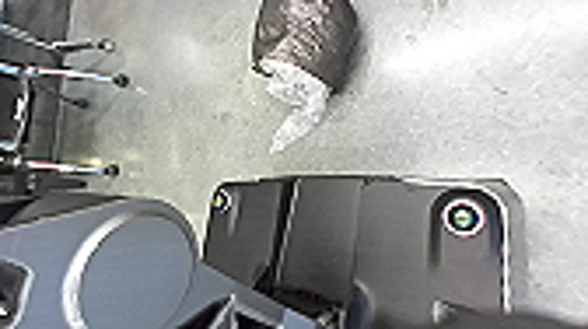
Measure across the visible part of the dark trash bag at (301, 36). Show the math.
Actual span: about 27.8 cm
Edges: (256, 25), (351, 48)
Span in pixels = sqrt((351 - 256)^2 + (48 - 25)^2) = 98 px
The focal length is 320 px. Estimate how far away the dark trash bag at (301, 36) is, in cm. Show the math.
Distance = focal length * actual span / span in pixels = 320 * 27.8 / 98 = 90.8 cm
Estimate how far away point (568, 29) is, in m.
0.673
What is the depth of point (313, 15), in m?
0.835
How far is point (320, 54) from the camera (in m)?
0.832
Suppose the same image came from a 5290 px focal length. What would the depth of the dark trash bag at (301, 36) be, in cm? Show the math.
Distance = focal length * actual span / span in pixels = 5290 * 27.8 / 98 = 1500.6 cm
